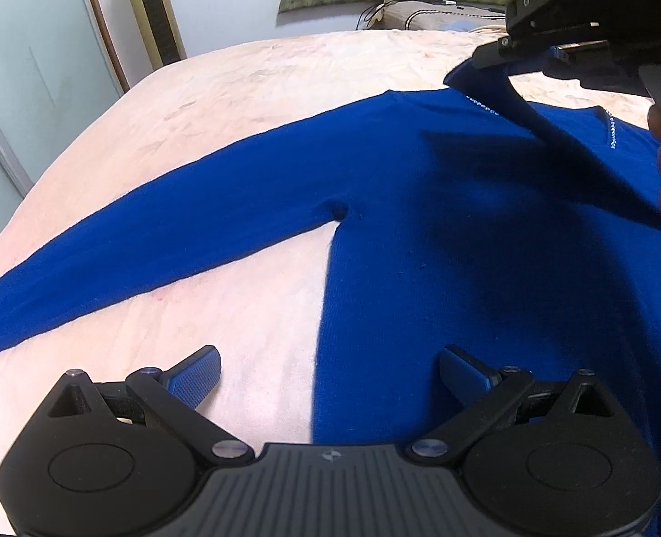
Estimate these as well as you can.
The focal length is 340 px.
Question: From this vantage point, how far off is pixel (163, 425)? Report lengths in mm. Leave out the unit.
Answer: 67

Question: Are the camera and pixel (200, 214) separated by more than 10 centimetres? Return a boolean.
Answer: True

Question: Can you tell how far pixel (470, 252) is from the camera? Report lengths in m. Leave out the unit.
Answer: 0.173

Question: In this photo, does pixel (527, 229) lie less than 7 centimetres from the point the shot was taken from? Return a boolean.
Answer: False

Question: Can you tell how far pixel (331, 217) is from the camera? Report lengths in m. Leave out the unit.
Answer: 0.202

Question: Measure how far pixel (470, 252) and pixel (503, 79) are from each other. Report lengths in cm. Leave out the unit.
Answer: 11.8

